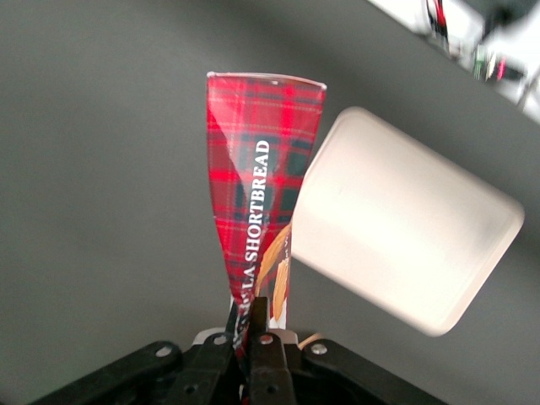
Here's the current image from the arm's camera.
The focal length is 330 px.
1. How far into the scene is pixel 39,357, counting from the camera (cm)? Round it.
60
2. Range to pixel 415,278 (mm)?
585
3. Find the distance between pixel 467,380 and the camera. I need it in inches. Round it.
24
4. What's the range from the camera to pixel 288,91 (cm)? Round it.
11
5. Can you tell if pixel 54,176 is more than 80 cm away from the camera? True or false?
false
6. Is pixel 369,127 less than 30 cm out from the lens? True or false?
false
